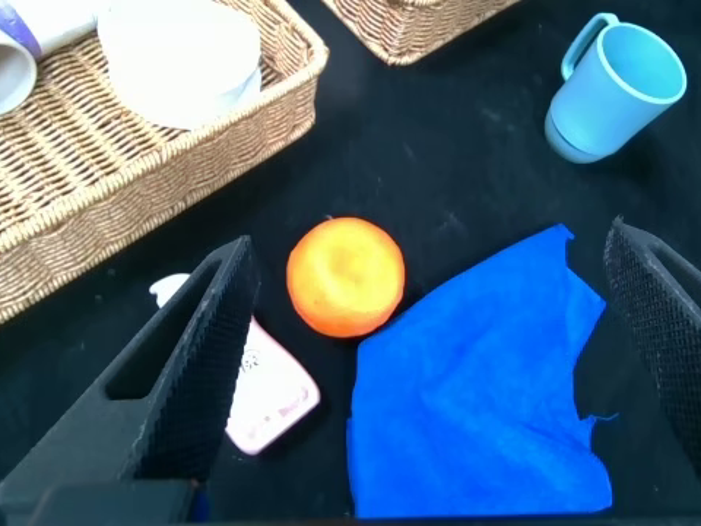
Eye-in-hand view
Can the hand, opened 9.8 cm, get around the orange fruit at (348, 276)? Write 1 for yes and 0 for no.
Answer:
1
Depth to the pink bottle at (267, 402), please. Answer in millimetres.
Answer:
258
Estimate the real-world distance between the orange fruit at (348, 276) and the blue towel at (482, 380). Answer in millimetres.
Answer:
103
